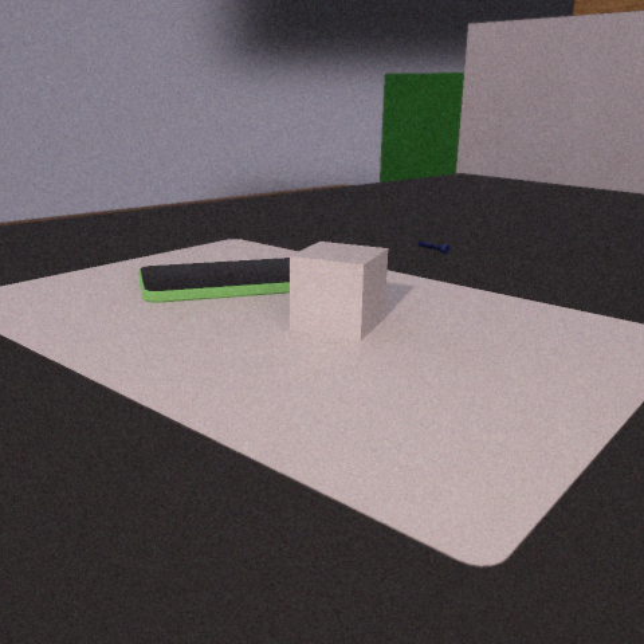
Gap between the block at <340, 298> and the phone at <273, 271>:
0.04 m
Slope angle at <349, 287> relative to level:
90 degrees
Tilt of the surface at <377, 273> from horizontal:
90 degrees
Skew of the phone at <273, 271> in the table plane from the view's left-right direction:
18 degrees
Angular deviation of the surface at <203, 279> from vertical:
90 degrees
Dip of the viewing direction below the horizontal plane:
19 degrees
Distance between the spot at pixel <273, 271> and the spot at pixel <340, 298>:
0.13 m
